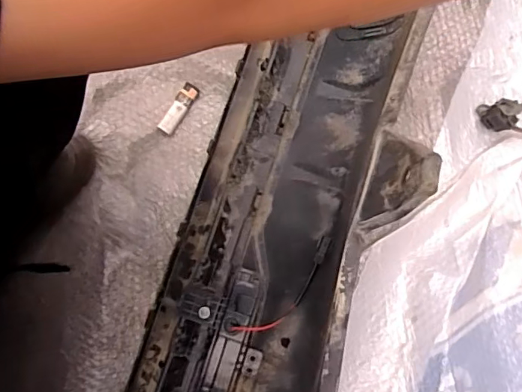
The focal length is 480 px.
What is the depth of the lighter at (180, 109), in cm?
67.7
